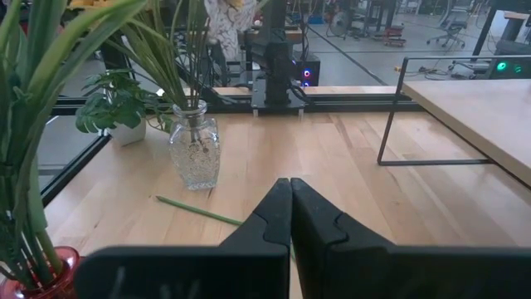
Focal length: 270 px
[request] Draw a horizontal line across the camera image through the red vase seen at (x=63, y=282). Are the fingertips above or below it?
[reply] The fingertips appear above the red vase seen at (x=63, y=282) in the camera image.
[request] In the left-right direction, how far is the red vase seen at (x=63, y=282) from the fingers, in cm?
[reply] 12.3 centimeters left.
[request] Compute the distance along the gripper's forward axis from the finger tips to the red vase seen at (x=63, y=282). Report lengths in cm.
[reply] About 1.7 centimeters along the axis.
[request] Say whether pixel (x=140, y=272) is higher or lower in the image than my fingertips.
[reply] In the image, pixel (x=140, y=272) appears lower than the fingertips.
